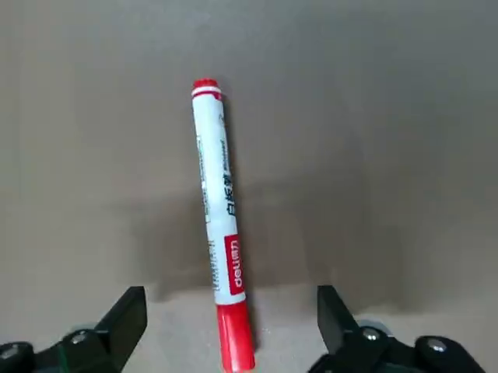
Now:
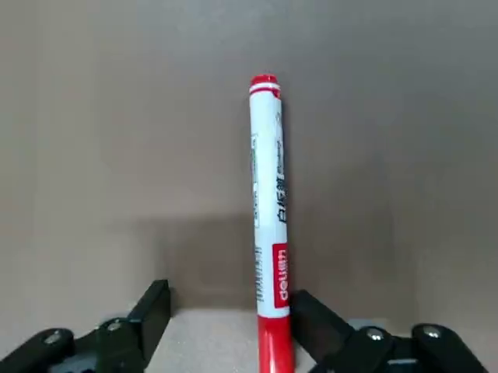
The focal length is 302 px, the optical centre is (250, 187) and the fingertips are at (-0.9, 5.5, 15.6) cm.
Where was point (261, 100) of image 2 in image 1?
[203, 104]
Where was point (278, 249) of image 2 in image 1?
[230, 240]
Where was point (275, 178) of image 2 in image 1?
[222, 175]
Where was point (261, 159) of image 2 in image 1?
[207, 159]
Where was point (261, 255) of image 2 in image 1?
[214, 247]
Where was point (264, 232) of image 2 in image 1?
[215, 226]
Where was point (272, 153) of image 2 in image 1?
[217, 152]
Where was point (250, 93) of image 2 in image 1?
[192, 97]
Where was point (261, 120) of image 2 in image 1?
[203, 122]
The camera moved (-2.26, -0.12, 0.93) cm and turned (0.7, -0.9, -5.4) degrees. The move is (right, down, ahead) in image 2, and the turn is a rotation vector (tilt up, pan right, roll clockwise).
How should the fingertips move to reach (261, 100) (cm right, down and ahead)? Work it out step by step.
Same point in image 1: (203, 104)
Lens distortion: small
With the camera's turn undone = (203, 104) rotated by (-0.7, 0.9, 5.4) degrees = (216, 104)
Shift in x = 216 - 261 = -45 px
Pixels from centre = 216 - 250 = -34 px
Depth = (focal length · move right - pixels from centre · move ahead) / shift = (302 · (-2.26) - (-34) · 0.93) / (-45) = (-682.52 - (-31.62)) / (-45) = -650.9 / (-45) = 14.5 cm
Right of the camera = (x - centre x) · depth / focal length = (261 - 250) · 14.5 / 302 = 0.5 cm
Down from the camera = (y - centre y) · depth / focal length = (100 - 187) · 14.5 / 302 = -4.2 cm
From the fingertips = (right, down, depth) - fingertips = (0.5, -4.2, 14.5) - (-0.9, 5.5, 15.6) = (1.4, -9.7, -1.1) cm
Is that point where the fingertips would close? no
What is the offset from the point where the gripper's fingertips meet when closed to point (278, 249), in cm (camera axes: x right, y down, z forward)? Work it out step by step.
Same point in image 1: (230, 240)
Lens distortion: small
With the camera's turn undone = (230, 240) rotated by (-0.7, 0.9, 5.4) degrees = (230, 242)
Shift in x = 230 - 278 = -48 px
Pixels from centre = 230 - 250 = -20 px
Depth = (focal length · move right - pixels from centre · move ahead) / shift = (302 · (-2.26) - (-20) · 0.93) / (-48) = (-682.52 - (-18.6)) / (-48) = -663.92 / (-48) = 13.8 cm
Right of the camera = (x - centre x) · depth / focal length = (278 - 250) · 13.8 / 302 = 1.3 cm
Down from the camera = (y - centre y) · depth / focal length = (249 - 187) · 13.8 / 302 = 2.8 cm
From the fingertips = (right, down, depth) - fingertips = (1.3, 2.8, 13.8) - (-0.9, 5.5, 15.6) = (2.2, -2.7, -1.8) cm
Is that point where the fingertips would close? no
